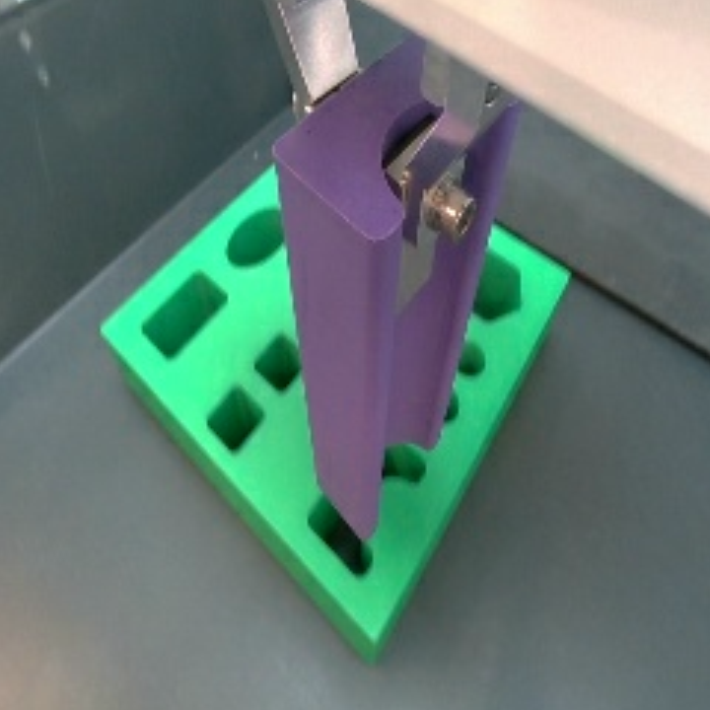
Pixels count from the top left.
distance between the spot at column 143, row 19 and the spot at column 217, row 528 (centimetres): 30.6
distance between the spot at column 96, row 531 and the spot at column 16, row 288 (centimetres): 16.3
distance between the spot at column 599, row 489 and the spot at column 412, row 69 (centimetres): 26.3
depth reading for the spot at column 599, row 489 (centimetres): 30.5
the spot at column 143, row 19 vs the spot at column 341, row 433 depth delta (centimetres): 19.1
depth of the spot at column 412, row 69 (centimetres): 12.3
